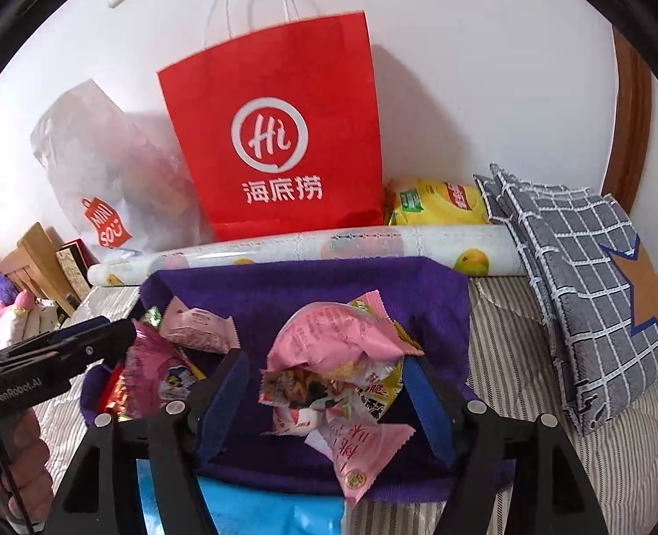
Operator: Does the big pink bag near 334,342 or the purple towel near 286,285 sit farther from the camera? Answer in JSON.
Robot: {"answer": "purple towel"}
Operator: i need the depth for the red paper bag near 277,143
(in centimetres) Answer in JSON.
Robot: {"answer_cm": 25.8}
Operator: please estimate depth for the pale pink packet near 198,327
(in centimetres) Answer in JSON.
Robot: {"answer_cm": 22.2}
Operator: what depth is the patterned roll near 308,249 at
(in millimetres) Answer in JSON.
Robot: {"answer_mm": 278}
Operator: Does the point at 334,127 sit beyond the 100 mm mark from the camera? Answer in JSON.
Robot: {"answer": true}
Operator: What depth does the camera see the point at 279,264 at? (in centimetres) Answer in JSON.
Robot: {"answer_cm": 27.9}
